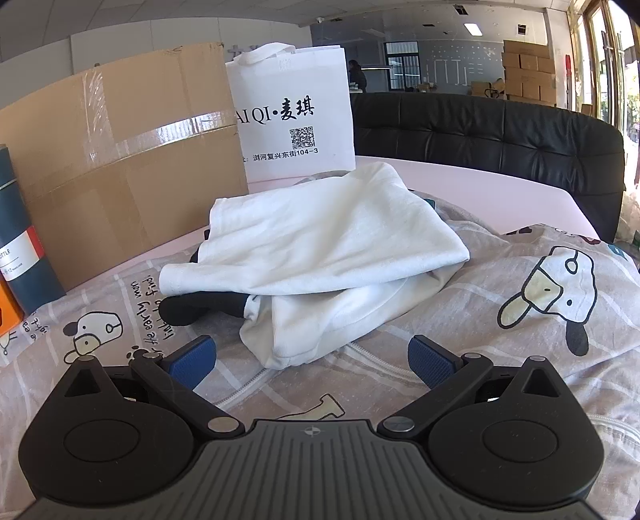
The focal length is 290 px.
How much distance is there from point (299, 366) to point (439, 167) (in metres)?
0.558

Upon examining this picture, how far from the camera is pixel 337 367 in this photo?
6.69 inches

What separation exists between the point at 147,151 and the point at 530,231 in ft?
1.459

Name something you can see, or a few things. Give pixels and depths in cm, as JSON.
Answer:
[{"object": "black sofa", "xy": [500, 140], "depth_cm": 104.6}, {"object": "white tote bag", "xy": [292, 120], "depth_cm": 49.4}, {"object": "rumpled white garment", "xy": [320, 256], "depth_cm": 23.5}, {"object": "grey cartoon-dog print cloth", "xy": [500, 288], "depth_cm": 16.2}, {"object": "pink table", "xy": [460, 180], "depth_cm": 48.8}]

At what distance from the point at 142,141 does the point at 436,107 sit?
137.4 centimetres

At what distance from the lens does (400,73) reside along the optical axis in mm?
5419

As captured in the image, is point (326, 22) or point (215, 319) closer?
point (215, 319)

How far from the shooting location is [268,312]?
0.189 meters

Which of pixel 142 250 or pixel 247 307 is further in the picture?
pixel 142 250

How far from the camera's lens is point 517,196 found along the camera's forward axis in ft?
1.326

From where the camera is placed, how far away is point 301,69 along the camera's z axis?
16.79 inches

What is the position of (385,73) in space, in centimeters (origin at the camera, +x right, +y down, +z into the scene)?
(171.9, -436.7, 558.3)

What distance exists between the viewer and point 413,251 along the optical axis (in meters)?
0.207

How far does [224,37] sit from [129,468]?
16.860ft

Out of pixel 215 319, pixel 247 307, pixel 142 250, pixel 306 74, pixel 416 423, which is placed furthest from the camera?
pixel 306 74

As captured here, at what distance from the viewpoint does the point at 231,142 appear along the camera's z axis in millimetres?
404

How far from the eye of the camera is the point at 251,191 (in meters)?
0.543

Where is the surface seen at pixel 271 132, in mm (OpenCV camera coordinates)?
(-70, -248, 512)
